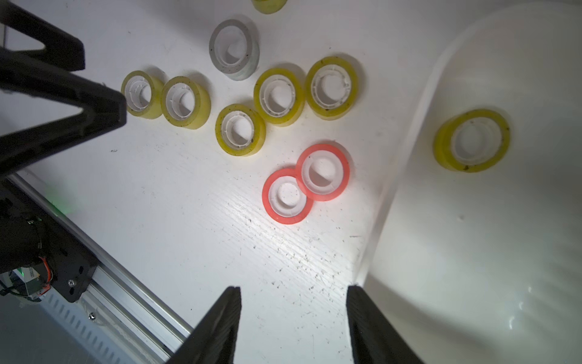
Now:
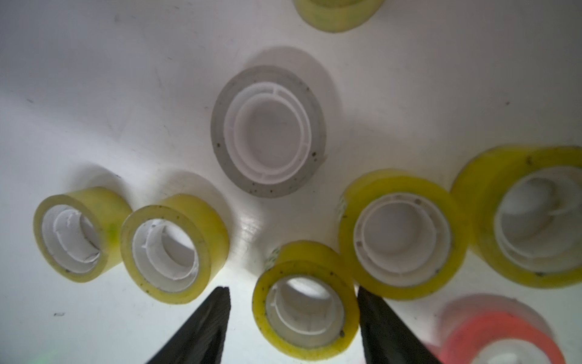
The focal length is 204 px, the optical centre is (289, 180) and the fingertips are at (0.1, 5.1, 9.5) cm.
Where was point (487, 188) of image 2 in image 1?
[309, 73]
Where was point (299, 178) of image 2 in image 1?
[241, 65]
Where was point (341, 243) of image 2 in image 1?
[254, 95]
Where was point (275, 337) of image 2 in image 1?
[223, 143]
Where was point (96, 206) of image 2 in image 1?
[153, 79]
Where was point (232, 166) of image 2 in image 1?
[215, 59]
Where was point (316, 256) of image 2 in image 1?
[245, 103]
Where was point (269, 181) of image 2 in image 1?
[229, 66]
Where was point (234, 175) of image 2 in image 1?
[215, 63]
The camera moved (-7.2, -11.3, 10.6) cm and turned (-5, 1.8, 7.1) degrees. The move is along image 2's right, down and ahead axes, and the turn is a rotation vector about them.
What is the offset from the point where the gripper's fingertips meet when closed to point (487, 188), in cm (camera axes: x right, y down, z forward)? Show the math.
In image 1: (309, 73)
Lens distortion: small
With the camera's turn undone = (309, 73) rotated by (5, -1.8, -7.1) degrees = (288, 48)
Parallax in x = 288 - 487 = -199 px
Pixels from centre = 288 - 289 = -1 px
Depth = (focal length · move right - pixels from centre · move ahead) / parallax = (204 · (-7.2) - (-1) · 10.6) / (-199) = (-1468.8 - (-10.6)) / (-199) = -1458.2 / (-199) = 7.3 cm
Right of the camera = (x - centre x) · depth / focal length = (487 - 289) · 7.3 / 204 = 7.1 cm
Down from the camera = (y - centre y) · depth / focal length = (188 - 180) · 7.3 / 204 = 0.3 cm
Offset = (right, down, depth) - fingertips = (7.1, 0.3, 7.3) - (0.1, 5.1, 9.5) = (7.0, -4.8, -2.2) cm
Would closing now pinch that exact spot? no
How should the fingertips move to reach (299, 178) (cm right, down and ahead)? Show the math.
In image 1: (241, 65)
Lens distortion: small, but non-square pixels can throw off triangulation
Depth by eye ≈ 8.8 cm
Right of the camera = (x - centre x) · depth / focal length = (299 - 289) · 8.8 / 204 = 0.4 cm
Down from the camera = (y - centre y) · depth / focal length = (178 - 180) · 8.8 / 204 = -0.1 cm
Offset = (right, down, depth) - fingertips = (0.4, -0.1, 8.8) - (0.1, 5.1, 9.5) = (0.3, -5.2, -0.7) cm
Would closing now pinch that exact spot? no
